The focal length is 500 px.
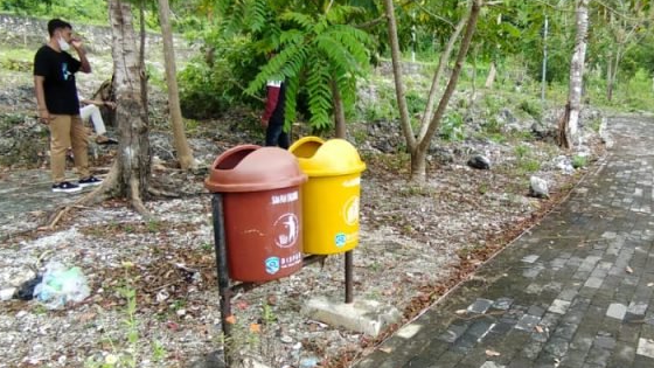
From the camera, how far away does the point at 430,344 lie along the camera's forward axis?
3.10 m

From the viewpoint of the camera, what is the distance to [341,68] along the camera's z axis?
4.27 meters

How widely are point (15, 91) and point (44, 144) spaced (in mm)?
2375

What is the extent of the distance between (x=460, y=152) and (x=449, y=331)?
6.47 metres

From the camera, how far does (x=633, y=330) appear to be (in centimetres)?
312

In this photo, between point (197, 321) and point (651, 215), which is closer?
point (197, 321)

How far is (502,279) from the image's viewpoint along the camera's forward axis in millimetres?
4051

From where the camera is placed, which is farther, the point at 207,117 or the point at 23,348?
the point at 207,117

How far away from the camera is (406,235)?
5.16 m

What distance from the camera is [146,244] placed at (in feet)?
15.0

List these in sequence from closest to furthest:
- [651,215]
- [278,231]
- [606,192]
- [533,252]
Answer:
[278,231] < [533,252] < [651,215] < [606,192]

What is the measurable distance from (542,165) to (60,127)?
757 centimetres

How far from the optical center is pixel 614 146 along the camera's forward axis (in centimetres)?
1171

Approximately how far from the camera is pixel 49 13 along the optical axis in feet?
76.3

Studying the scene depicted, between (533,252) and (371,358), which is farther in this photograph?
(533,252)

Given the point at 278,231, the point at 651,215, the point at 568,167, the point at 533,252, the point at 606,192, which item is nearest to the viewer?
the point at 278,231

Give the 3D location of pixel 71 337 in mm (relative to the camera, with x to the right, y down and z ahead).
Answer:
(-1498, 935, 3250)

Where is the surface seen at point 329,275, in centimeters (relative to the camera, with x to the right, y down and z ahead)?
(5, 77, 419)

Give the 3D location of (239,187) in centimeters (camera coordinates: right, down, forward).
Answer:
(-39, 2, 247)

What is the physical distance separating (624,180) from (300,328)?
7.05 m

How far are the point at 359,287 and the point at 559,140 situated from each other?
29.9ft

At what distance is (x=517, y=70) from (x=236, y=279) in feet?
71.8

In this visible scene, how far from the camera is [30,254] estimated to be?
4332mm
